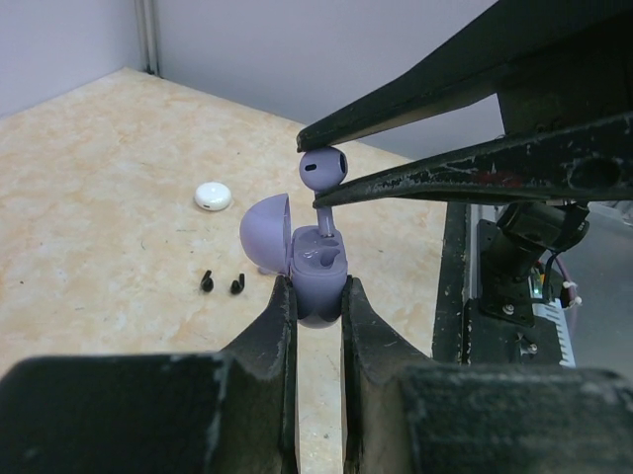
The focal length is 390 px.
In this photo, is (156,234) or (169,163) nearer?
(156,234)

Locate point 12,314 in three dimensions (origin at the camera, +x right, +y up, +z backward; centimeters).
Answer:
(-30.0, -7.5, -37.0)

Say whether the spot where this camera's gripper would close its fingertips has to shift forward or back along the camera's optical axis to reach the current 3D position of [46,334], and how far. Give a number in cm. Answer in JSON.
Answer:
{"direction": "forward", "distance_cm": 21.4}

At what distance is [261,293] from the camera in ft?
1.46

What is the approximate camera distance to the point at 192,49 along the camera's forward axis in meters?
0.82

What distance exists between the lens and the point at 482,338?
45.5 centimetres

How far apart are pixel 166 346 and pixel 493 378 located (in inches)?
15.43

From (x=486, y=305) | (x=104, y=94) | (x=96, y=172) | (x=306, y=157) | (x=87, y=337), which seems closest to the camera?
(x=306, y=157)

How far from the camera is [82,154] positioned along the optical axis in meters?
0.57

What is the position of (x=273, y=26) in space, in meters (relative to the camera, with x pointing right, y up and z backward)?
(-0.092, 0.407, -0.737)

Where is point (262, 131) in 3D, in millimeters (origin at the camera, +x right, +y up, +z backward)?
(-109, 196, -716)

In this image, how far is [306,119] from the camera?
0.84m

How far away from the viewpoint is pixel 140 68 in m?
0.84

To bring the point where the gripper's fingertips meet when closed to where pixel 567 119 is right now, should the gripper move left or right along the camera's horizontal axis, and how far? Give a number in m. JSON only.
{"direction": "right", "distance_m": 0.073}

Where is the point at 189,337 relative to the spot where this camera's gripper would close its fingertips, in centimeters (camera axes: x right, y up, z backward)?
(-13.4, -8.2, -24.0)

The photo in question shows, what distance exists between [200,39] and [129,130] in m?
0.29

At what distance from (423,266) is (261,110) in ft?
1.74

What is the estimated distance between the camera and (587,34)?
0.09 meters

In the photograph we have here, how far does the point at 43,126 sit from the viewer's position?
600mm

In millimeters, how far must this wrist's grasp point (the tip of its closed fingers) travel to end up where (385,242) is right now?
413

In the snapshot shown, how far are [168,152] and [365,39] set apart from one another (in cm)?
40.6

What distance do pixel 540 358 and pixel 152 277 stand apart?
1.492 feet

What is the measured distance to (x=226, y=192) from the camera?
54.1 centimetres

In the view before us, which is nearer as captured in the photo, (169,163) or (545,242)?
(545,242)

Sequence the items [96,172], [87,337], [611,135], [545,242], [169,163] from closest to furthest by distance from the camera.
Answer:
[611,135], [87,337], [545,242], [96,172], [169,163]

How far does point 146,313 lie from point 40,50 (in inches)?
20.43
